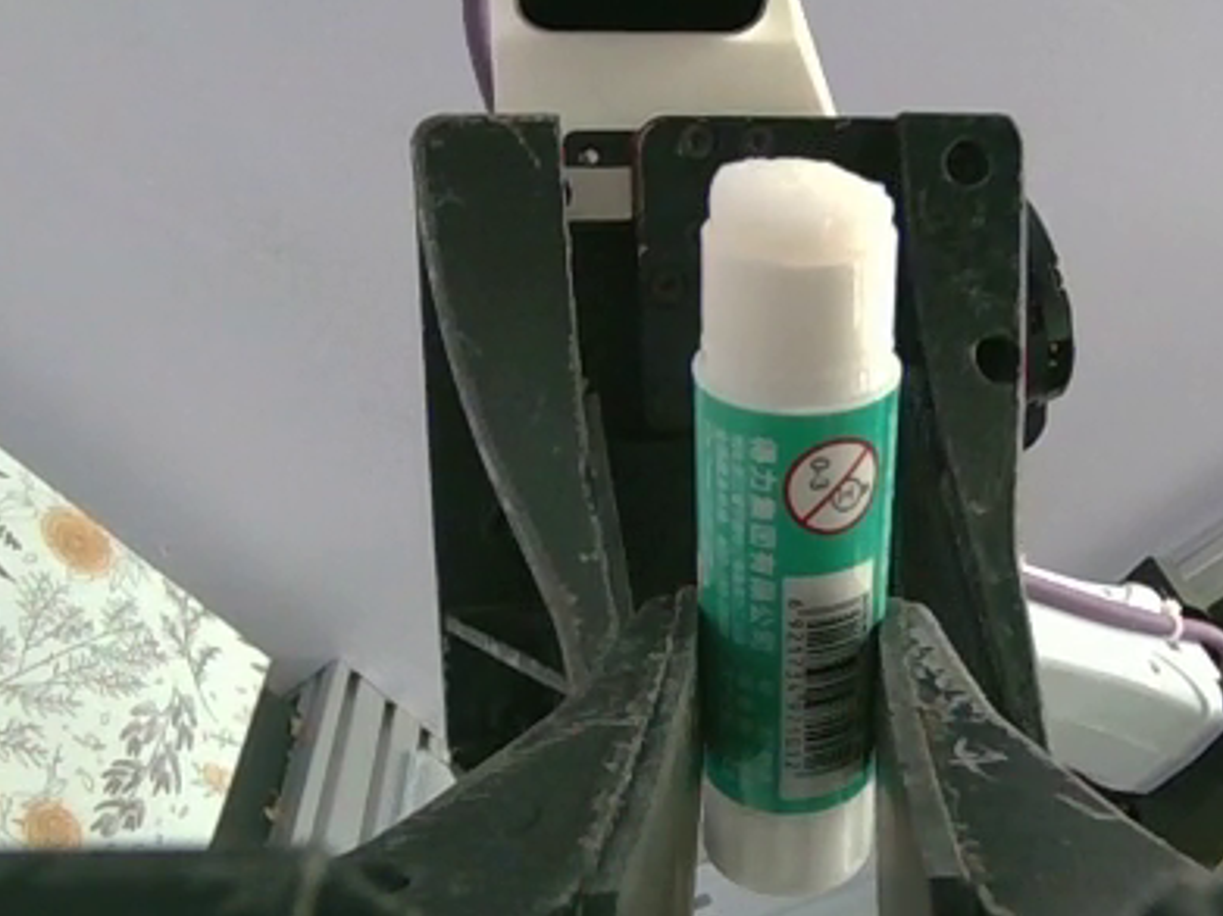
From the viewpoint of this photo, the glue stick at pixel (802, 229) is 11.4 cm away.
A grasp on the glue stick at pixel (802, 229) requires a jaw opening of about 1.8 cm.
